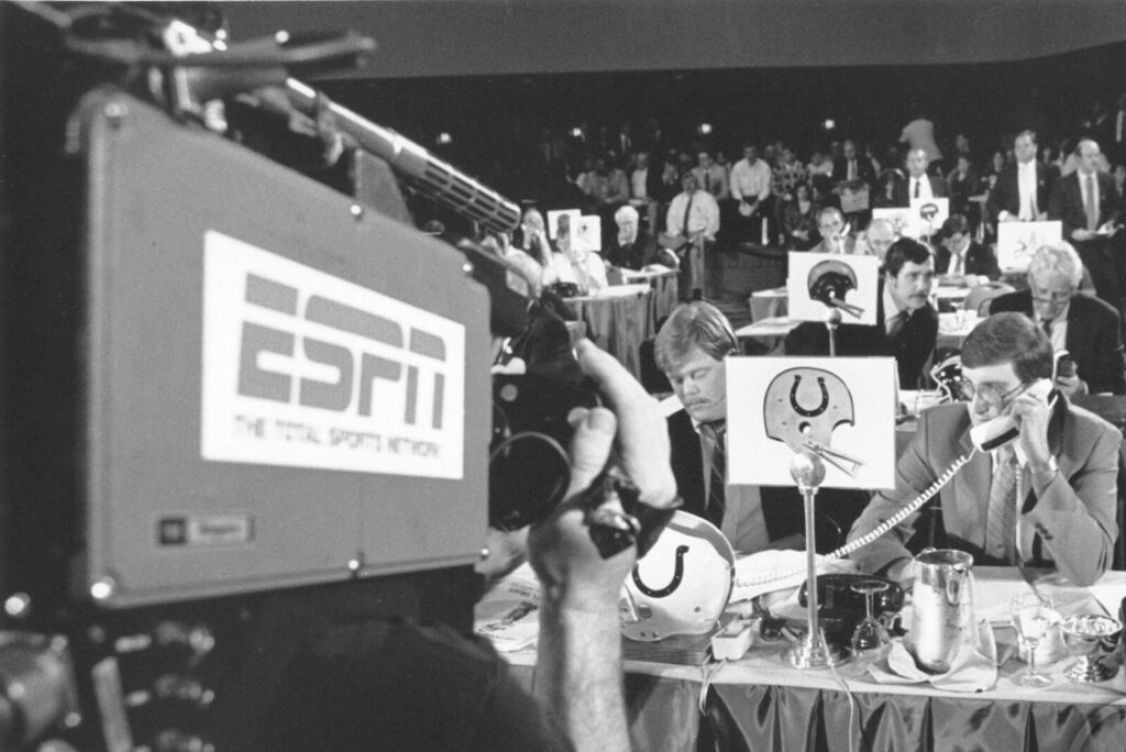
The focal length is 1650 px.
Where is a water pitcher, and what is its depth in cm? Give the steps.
Location: (941, 608)
Opposite edges: (934, 672), (947, 549)
Span in the image = sqrt((947 - 934)**2 + (672 - 549)**2) = 124 px
Real span ~ 20.5 cm
Depth = focal length * real span / span in the image = 1650 * 20.5 / 124 = 272.8 cm
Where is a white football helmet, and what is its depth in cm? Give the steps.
Location: (677, 582)
Opposite edges: (637, 639), (717, 529)
Span in the image = sqrt((717 - 637)**2 + (639 - 529)**2) = 136 px
Real span ~ 23.5 cm
Depth = focal length * real span / span in the image = 1650 * 23.5 / 136 = 285.1 cm
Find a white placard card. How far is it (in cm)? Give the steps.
Location: (810, 420)
Opposite edges: (728, 413), (894, 424)
Span in the image = sqrt((894 - 728)**2 + (424 - 413)**2) = 166 px
Real span ~ 30.3 cm
Depth = focal length * real span / span in the image = 1650 * 30.3 / 166 = 301.2 cm
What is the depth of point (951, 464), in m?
3.457
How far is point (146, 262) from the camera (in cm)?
156.3
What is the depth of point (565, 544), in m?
2.205
